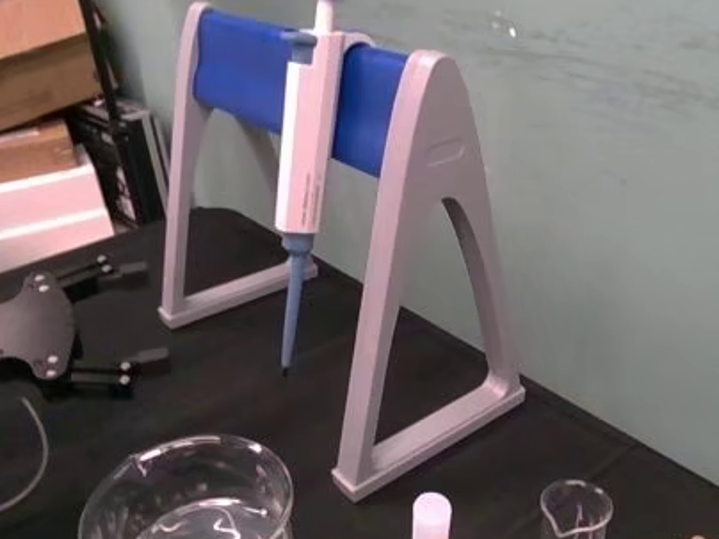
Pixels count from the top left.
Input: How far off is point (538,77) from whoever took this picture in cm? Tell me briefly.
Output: Approximately 78.0 centimeters.
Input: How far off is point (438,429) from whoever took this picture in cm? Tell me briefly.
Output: Approximately 49.2 centimeters.
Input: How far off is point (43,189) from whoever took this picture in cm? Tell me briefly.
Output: Approximately 165.7 centimeters.
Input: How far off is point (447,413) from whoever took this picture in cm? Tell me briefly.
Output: Approximately 50.7 centimeters.
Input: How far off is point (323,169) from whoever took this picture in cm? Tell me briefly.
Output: Approximately 43.5 centimeters.
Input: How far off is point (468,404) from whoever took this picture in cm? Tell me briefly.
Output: Approximately 51.4 centimeters.
